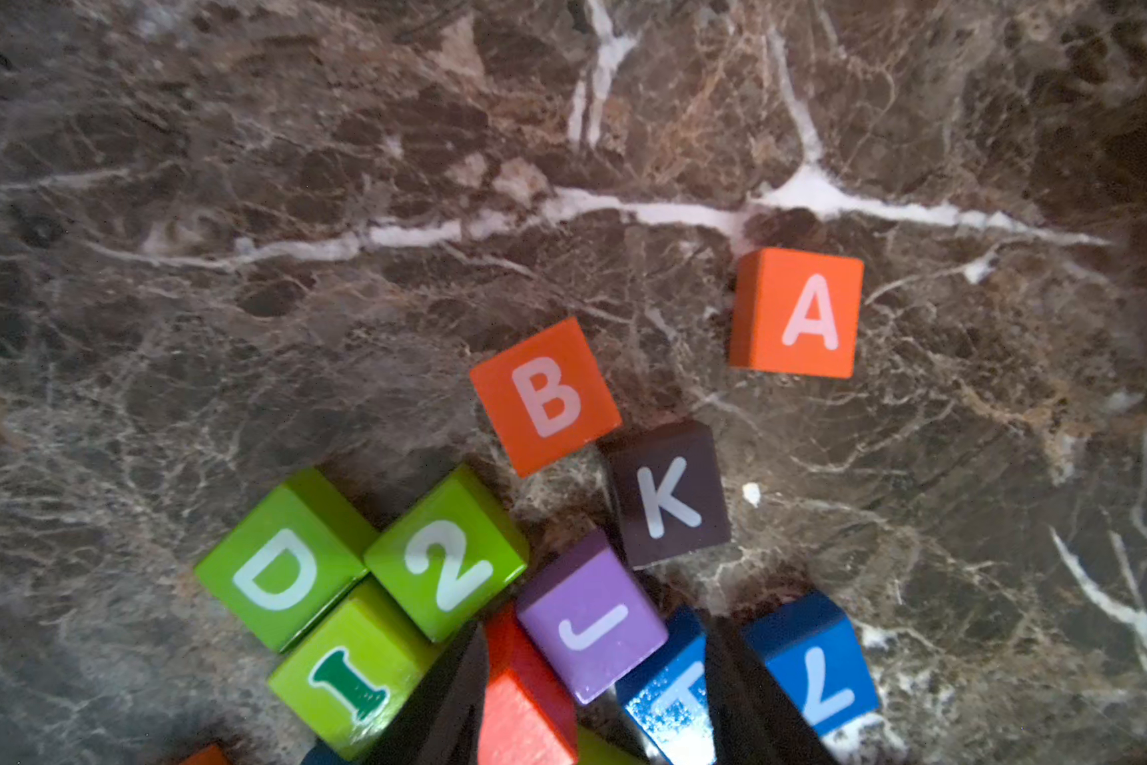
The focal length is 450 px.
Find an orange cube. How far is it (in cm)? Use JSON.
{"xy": [798, 304], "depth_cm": 11.8}
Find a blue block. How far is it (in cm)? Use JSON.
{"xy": [802, 640], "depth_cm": 12.4}
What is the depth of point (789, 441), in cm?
13.6
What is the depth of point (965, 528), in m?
0.14
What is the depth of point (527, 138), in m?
0.12
